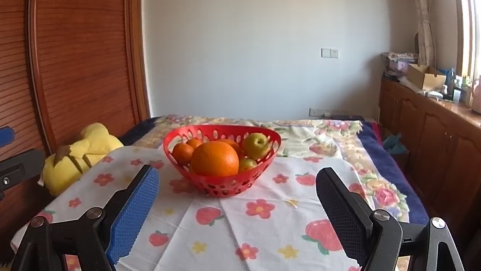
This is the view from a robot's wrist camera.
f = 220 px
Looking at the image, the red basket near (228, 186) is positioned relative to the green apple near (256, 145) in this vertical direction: down.
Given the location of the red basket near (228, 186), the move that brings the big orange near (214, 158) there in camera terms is 23mm right, 56mm down and 15mm forward.
